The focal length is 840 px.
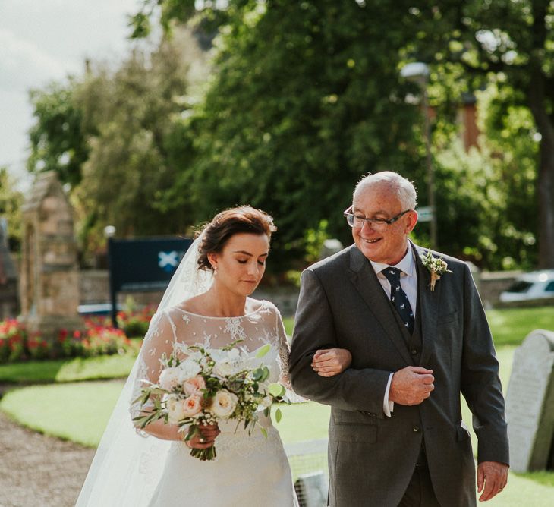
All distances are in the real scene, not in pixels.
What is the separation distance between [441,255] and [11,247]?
5440cm

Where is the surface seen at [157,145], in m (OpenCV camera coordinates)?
(-5.57, -5.04, 39.19)

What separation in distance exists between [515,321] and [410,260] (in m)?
15.2

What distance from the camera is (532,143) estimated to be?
40.0m

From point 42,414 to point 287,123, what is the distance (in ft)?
53.3

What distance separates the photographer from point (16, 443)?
33.2ft

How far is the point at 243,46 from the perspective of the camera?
2670cm

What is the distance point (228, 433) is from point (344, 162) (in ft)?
75.9

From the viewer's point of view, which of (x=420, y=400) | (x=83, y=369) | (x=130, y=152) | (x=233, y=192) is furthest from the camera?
(x=130, y=152)

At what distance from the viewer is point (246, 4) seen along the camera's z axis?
24.6 m

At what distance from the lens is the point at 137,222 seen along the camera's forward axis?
39062mm

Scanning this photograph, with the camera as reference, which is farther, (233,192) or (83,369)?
(233,192)

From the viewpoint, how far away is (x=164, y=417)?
145 inches

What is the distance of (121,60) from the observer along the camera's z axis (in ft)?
132

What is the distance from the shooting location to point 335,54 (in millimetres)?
25938

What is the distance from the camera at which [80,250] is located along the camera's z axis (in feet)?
156

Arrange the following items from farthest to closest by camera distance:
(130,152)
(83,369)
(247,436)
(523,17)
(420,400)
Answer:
(130,152)
(523,17)
(83,369)
(247,436)
(420,400)

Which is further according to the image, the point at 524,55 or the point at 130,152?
the point at 130,152

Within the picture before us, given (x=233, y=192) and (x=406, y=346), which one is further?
(x=233, y=192)

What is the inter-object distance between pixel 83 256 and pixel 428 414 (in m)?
49.0

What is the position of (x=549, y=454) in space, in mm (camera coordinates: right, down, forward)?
(2564, 1892, 7926)

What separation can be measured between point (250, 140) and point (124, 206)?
490 inches

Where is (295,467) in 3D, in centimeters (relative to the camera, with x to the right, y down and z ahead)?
(13, 153, 600)
